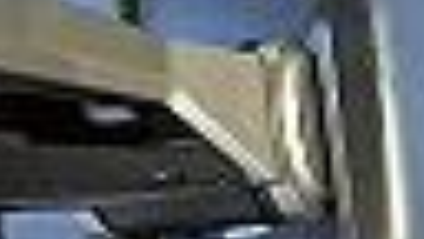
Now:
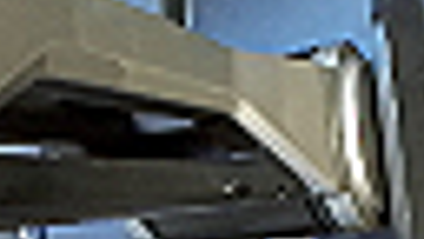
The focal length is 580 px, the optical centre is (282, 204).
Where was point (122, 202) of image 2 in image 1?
[47, 186]
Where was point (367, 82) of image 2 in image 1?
[311, 75]
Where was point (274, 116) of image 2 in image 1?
[208, 103]
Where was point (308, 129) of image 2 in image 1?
[245, 118]
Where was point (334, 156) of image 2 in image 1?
[274, 144]
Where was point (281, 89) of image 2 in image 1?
[218, 78]
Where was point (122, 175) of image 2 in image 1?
[41, 159]
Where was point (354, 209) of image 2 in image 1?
[294, 195]
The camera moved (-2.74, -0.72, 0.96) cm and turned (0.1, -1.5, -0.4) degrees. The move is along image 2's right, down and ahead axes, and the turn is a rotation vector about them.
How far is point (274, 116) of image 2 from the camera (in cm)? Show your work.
In image 1: (208, 103)
Lens distortion: small
Corrected for the turn = (208, 103) rotated by (-0.1, 1.5, 0.4) degrees = (224, 104)
Disparity in x = 224 − 274 = -50 px
Pixels from centre = 224 − 282 = -58 px
Depth = (focal length × move right − pixels from centre × move ahead) / disparity = (580 × (-2.74) − (-58) × 0.96) / (-50) = (-1589.2 − (-55.68)) / (-50) = -1533.52 / (-50) = 30.7 cm
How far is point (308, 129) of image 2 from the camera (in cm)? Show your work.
In image 1: (245, 118)
Lens distortion: small
Corrected for the turn = (245, 118) rotated by (-0.1, 1.5, 0.4) degrees = (261, 119)
Disparity in x = 261 − 308 = -47 px
Pixels from centre = 261 − 282 = -21 px
Depth = (focal length × move right − pixels from centre × move ahead) / disparity = (580 × (-2.74) − (-21) × 0.96) / (-47) = (-1589.2 − (-20.16)) / (-47) = -1569.04 / (-47) = 33.4 cm
